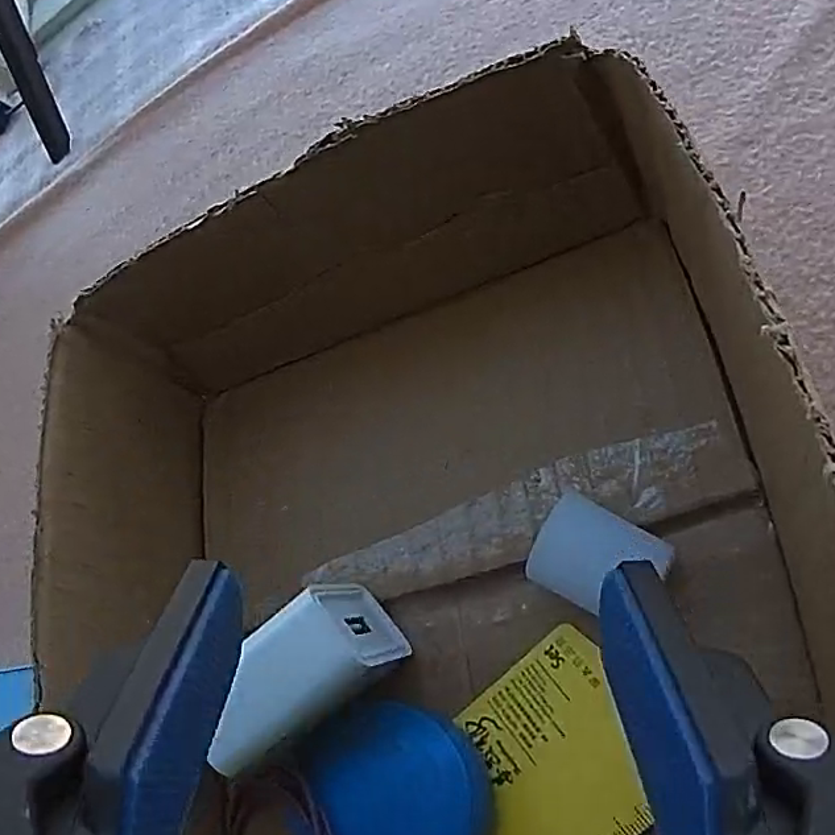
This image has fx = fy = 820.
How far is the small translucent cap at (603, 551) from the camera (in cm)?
17.5
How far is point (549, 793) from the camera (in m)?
0.159
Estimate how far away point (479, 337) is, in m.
0.217
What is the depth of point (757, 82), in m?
0.212
